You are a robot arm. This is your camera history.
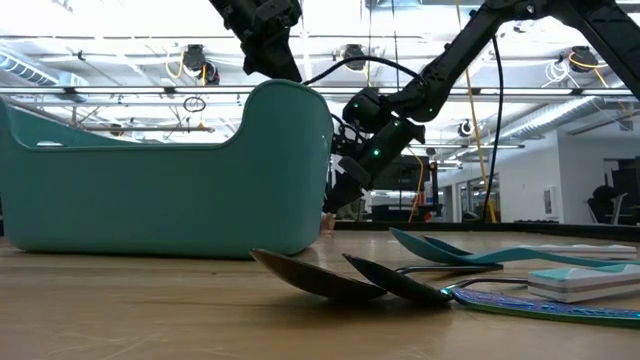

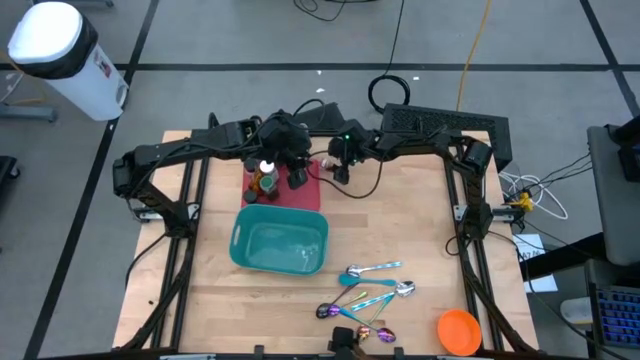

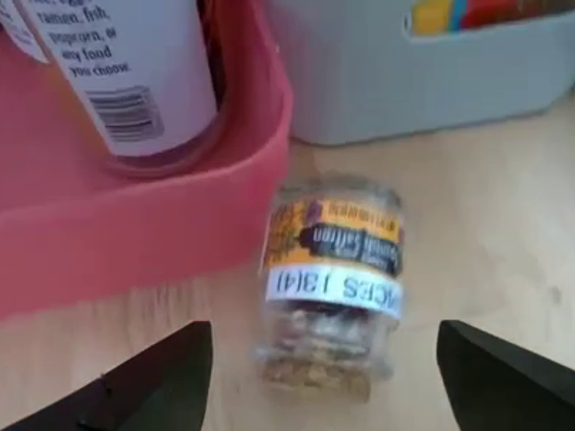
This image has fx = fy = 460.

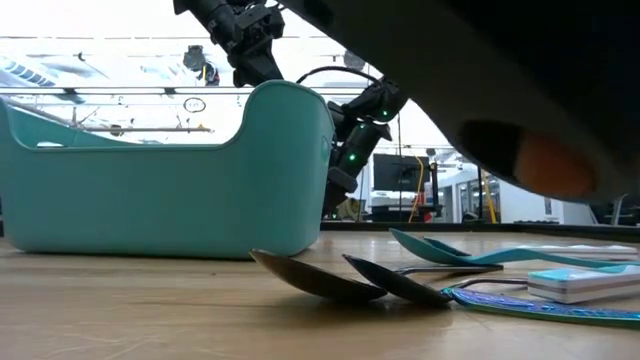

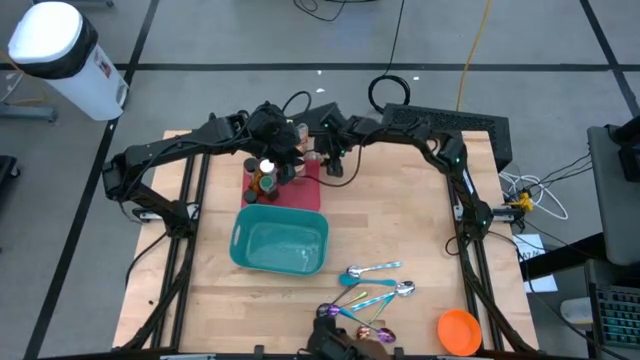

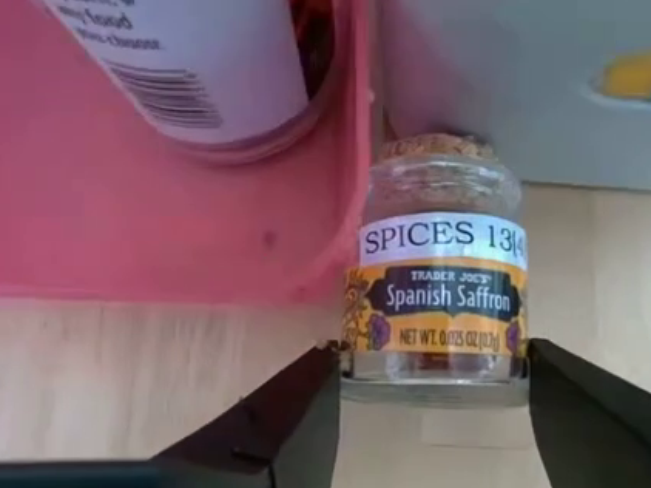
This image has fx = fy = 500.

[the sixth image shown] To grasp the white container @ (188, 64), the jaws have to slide left.
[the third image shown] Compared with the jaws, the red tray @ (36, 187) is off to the left.
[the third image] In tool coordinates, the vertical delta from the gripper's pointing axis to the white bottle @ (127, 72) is 5.9 centimeters up.
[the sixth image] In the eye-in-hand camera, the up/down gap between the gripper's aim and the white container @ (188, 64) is 6.0 centimeters up.
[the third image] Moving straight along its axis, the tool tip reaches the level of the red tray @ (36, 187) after 6.7 centimeters.
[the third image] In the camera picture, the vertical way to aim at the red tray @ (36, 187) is up.
